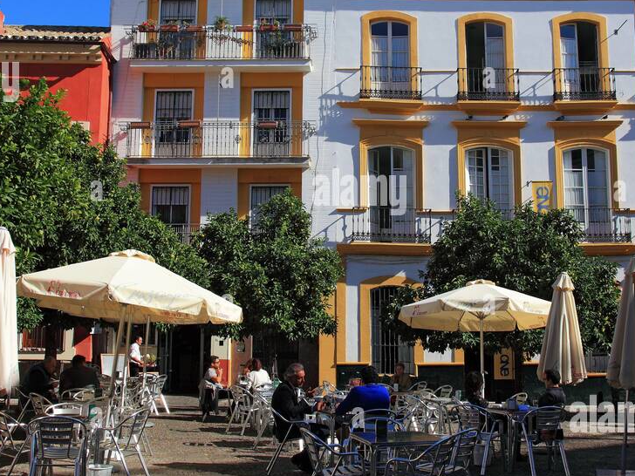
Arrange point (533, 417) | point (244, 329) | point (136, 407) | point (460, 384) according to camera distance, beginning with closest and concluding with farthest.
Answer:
point (533, 417) → point (136, 407) → point (244, 329) → point (460, 384)

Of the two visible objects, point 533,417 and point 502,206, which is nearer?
point 533,417

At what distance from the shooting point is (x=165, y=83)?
23558 mm

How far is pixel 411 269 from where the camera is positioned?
22199 millimetres

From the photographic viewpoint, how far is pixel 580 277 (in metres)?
15.6

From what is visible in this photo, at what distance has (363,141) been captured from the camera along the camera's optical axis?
22915mm

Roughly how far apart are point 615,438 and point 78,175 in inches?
405

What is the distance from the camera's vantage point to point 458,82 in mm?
23213

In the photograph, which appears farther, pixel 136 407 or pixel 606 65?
pixel 606 65

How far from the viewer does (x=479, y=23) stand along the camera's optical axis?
23.6 m

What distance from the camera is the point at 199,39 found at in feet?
77.0

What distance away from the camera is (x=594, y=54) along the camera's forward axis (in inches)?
924

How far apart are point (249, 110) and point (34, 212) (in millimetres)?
13740

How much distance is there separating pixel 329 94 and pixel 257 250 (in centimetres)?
687

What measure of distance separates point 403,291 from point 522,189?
6937 millimetres

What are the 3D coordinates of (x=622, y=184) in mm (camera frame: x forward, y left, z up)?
(22649, -8664, 1524)

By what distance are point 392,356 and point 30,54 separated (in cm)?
1307

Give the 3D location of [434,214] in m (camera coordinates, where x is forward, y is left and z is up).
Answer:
(22.47, -3.27, 0.67)

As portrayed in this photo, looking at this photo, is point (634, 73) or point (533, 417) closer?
point (533, 417)

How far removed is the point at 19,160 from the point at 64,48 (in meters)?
13.6

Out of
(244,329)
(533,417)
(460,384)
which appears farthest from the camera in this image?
(460,384)

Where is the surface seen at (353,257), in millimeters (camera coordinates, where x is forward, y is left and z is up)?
(22310, -1005, -539)

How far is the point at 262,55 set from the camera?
2342cm
